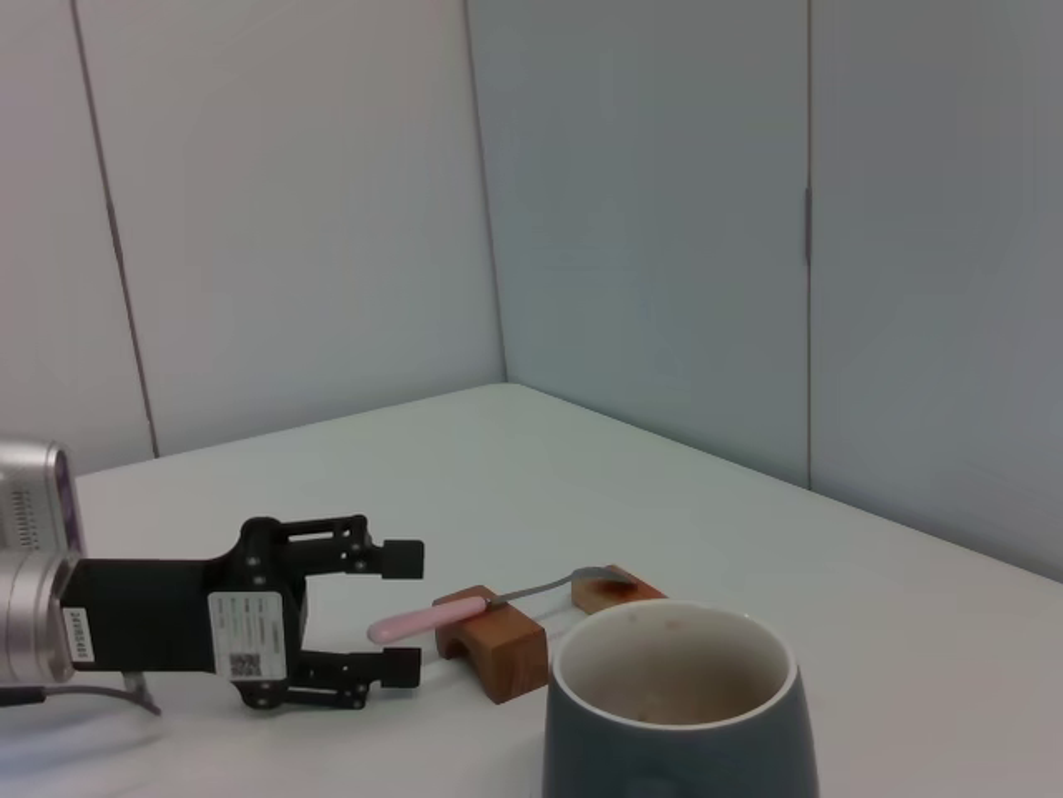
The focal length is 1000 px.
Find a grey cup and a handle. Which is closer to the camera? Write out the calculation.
Grey cup: at (676, 697), depth: about 33.3 cm
Handle: at (407, 624), depth: about 46.4 cm
Comparison: 33.3 < 46.4
Closer to the camera: grey cup
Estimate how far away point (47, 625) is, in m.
0.409
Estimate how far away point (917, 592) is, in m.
0.541
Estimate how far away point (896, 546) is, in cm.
59.6
